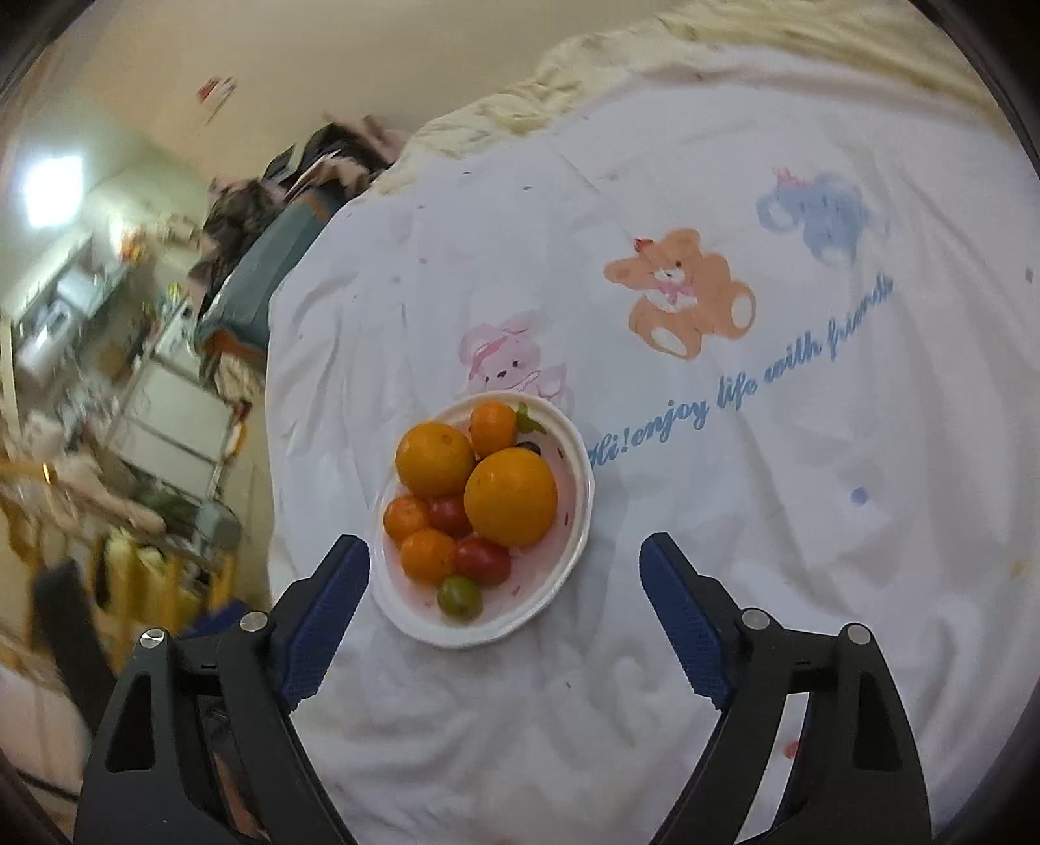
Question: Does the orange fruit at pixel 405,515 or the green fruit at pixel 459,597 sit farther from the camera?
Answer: The orange fruit.

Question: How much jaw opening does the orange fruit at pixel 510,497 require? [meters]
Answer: Approx. 0.06 meters.

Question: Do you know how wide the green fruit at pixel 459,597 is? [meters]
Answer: Approx. 0.03 meters.

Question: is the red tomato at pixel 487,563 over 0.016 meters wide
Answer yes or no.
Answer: Yes.

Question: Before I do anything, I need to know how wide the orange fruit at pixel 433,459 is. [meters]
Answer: Approx. 0.06 meters.

